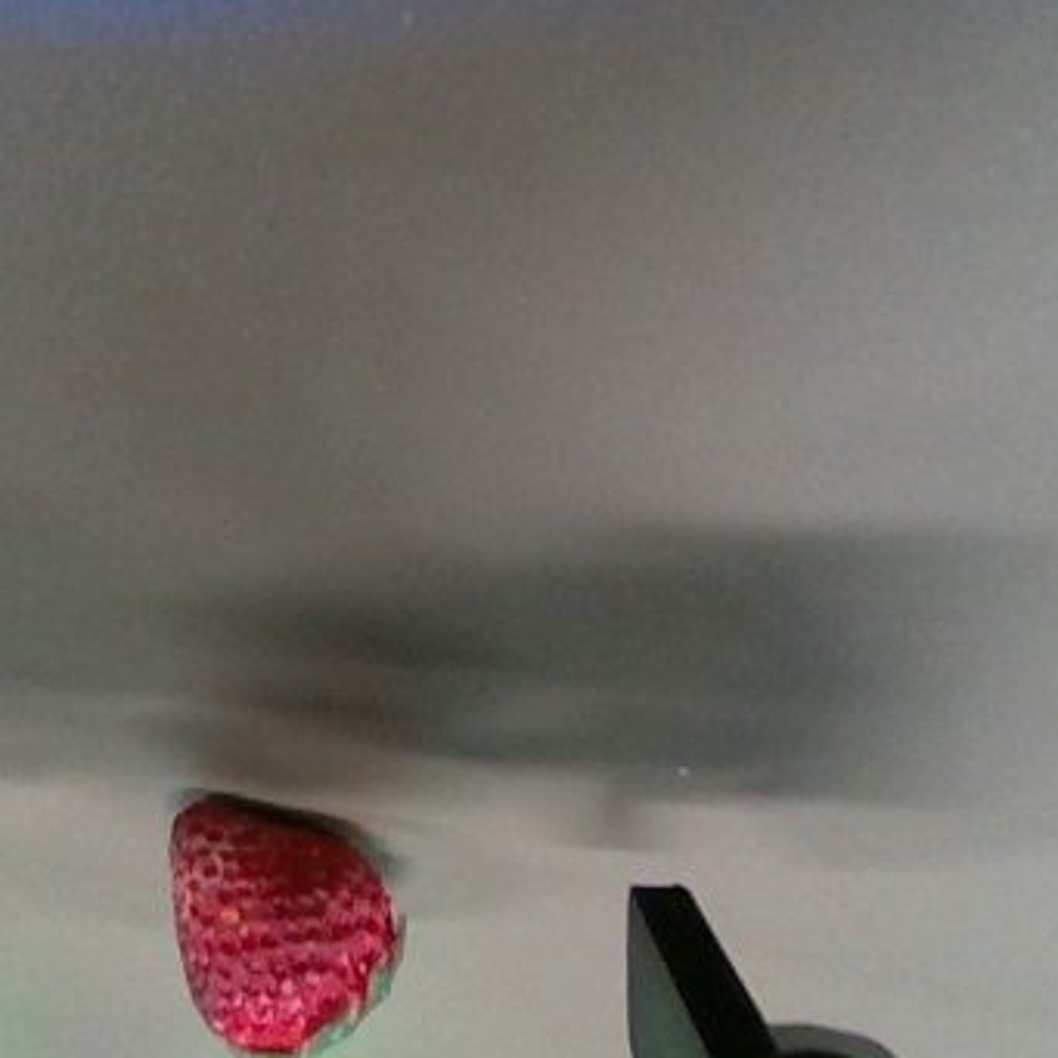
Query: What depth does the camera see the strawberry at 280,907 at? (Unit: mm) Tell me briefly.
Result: The distance between the lens and the strawberry at 280,907 is 165 mm.
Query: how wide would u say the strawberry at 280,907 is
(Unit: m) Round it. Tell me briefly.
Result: The width of the strawberry at 280,907 is 0.03 m.
